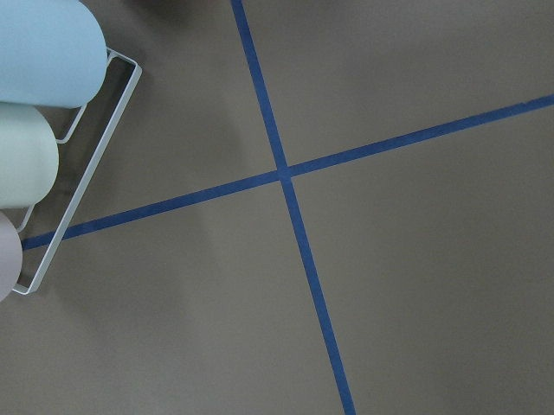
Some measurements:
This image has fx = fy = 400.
(1) what is distance of the spot at pixel (302,43) to the camera
Reply in plain English.
Solution: Around 37.1 centimetres.
(2) Depth reading at the spot at pixel (102,237)? Reply in plain English.
Solution: It's about 36.7 centimetres away.
(3) Tell me the distance from the camera to the spot at pixel (352,374). Reply in plain English.
Solution: It's 37.3 centimetres away.
(4) How far back from the lens is the spot at pixel (495,141)? Reply in plain English.
Solution: It's roughly 37.6 centimetres from the lens.
(5) depth from camera for the spot at pixel (396,261)
Reply in plain English.
Solution: Depth: 37.4 centimetres.
